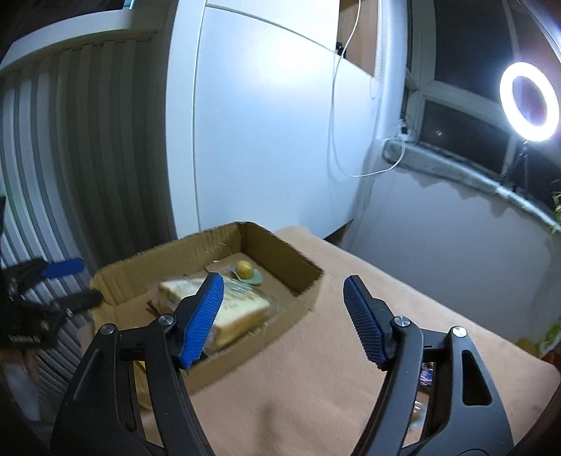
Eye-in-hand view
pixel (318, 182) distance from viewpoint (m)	0.507
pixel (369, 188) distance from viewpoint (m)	0.710
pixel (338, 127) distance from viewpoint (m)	0.472
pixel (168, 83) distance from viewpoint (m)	0.176
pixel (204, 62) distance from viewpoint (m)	0.195
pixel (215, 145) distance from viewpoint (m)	0.268
